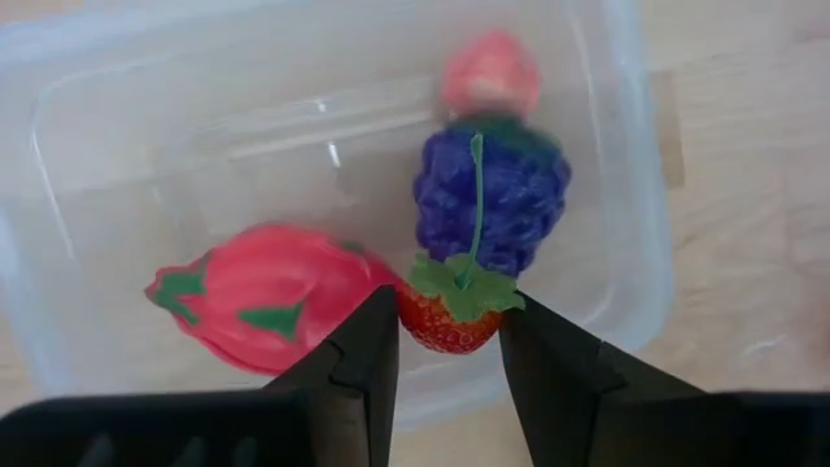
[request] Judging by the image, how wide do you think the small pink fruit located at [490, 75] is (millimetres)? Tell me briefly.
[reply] 32 mm, roughly.
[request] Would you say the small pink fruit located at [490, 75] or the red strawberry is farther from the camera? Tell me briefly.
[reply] The small pink fruit, I'd say.
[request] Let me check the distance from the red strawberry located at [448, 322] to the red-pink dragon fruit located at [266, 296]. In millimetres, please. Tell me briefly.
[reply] About 56 mm apart.
